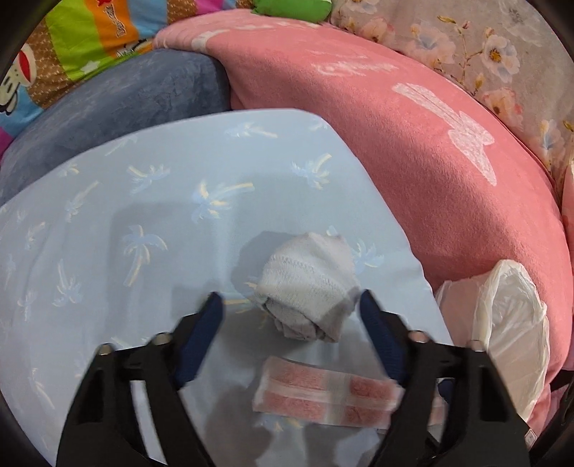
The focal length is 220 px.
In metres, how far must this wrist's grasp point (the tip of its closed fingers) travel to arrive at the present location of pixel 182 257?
0.081

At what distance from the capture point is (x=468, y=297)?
0.570ft

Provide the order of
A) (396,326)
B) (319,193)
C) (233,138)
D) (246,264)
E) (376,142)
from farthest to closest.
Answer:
1. (376,142)
2. (233,138)
3. (319,193)
4. (246,264)
5. (396,326)

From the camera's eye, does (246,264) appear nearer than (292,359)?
No

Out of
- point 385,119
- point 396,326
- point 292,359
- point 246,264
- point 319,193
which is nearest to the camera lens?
point 396,326

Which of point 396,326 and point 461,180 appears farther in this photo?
point 461,180

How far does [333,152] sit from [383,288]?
0.492 ft

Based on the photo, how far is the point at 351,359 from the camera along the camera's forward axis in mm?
128

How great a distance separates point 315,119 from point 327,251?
8.43 inches

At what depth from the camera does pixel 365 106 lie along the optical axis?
24.0 cm

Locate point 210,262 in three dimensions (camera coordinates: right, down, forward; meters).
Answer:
(-0.057, 0.019, 0.146)

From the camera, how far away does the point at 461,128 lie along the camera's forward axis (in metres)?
0.259

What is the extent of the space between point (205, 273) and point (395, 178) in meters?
0.259

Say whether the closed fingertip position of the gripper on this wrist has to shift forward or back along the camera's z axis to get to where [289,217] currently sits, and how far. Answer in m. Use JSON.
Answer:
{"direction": "forward", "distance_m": 0.043}

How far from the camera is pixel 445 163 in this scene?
0.691 ft

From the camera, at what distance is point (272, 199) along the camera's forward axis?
18.0 cm

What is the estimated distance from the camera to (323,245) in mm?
115

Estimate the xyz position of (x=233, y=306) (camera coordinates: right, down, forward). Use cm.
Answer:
(-3.8, 4.6, 13.4)

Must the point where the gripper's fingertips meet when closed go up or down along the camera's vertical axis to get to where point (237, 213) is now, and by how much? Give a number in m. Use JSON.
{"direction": "up", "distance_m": 0.052}

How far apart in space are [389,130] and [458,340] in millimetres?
252

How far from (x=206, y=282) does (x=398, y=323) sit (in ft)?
0.387

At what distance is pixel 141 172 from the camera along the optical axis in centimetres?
17.3

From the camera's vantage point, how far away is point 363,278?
0.519 feet

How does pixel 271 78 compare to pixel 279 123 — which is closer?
pixel 279 123

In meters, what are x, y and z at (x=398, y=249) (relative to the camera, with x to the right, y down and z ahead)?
(0.093, 0.012, 0.177)

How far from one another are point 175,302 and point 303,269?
0.294 feet

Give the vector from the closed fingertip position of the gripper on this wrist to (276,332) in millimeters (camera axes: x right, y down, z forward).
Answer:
(-9, 27, 0)
